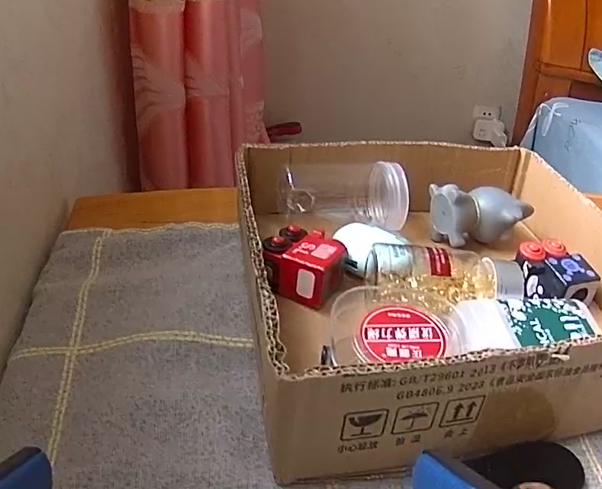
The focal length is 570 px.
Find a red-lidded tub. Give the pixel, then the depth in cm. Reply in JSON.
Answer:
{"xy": [391, 332], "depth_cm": 27.9}

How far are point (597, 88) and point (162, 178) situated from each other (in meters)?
1.136

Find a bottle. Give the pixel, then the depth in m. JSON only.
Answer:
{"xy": [436, 268], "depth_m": 0.317}

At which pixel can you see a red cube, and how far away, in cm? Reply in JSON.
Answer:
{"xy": [304, 264], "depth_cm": 33.6}

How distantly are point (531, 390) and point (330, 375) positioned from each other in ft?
0.349

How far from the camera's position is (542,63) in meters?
1.280

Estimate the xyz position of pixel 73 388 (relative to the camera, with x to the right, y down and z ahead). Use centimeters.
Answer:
(-13.1, 8.2, 30.3)

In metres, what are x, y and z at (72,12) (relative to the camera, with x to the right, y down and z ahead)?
(-0.220, -0.241, 0.509)

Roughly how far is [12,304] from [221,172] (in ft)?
1.625

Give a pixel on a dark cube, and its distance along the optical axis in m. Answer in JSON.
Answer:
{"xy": [555, 277], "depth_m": 0.353}

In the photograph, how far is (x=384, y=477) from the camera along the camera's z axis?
265 millimetres

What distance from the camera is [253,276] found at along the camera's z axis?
30.4 cm

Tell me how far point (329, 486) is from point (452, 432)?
6.6 cm

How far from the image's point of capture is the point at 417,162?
0.459 meters

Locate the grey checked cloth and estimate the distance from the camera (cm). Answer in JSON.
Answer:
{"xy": [131, 386], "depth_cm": 30.4}

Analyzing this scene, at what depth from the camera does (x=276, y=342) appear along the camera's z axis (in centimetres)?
23.4

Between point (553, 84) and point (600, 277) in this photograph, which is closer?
point (600, 277)

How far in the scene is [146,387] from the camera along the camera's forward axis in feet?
0.998

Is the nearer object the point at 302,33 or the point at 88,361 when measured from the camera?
the point at 88,361

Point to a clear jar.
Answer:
[346, 192]

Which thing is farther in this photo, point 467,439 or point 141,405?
point 141,405

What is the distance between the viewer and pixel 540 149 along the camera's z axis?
131.7 cm

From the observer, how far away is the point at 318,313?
1.119 ft
